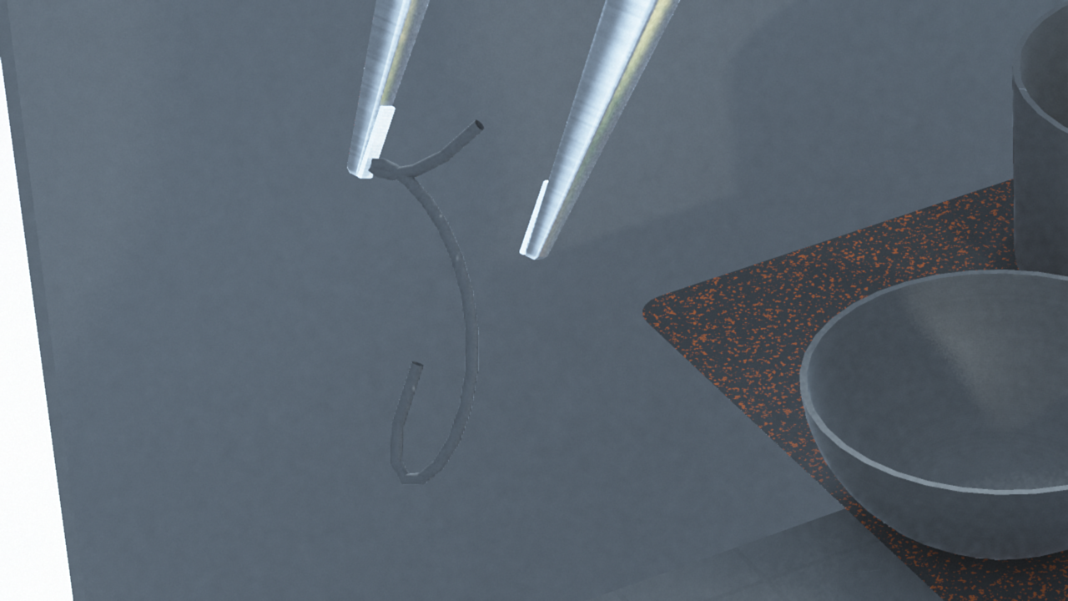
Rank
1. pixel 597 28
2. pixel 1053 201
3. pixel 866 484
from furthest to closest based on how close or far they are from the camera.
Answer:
1. pixel 1053 201
2. pixel 866 484
3. pixel 597 28

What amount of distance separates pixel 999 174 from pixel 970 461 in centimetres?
44.7

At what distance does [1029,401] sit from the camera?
1.715m

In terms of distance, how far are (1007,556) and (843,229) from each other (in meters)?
0.490

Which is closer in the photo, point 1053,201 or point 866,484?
point 866,484

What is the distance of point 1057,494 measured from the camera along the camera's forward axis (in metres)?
1.580

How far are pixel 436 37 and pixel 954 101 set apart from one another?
1.029 ft

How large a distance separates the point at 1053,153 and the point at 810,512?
45.8 cm

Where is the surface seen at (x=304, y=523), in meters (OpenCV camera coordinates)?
(-0.113, 0.110, 2.011)

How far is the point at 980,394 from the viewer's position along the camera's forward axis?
67.65 inches

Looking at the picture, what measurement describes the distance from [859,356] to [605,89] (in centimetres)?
55.3

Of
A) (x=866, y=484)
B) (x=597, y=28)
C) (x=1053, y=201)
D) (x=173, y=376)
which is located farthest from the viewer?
(x=173, y=376)

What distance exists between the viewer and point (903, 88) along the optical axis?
2063mm

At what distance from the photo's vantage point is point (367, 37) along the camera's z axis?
6.207 feet

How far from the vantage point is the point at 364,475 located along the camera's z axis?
2.014 m

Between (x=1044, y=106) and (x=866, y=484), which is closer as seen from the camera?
(x=866, y=484)

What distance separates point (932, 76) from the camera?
2069mm

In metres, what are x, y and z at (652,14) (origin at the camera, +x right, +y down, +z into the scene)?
(0.033, -0.081, 1.157)

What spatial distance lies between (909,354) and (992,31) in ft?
1.313

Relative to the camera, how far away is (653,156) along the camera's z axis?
6.583ft

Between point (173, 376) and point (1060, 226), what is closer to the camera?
point (1060, 226)

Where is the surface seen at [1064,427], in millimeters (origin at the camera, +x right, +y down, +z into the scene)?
(222, 53, 1706)

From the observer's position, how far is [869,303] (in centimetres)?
169.9
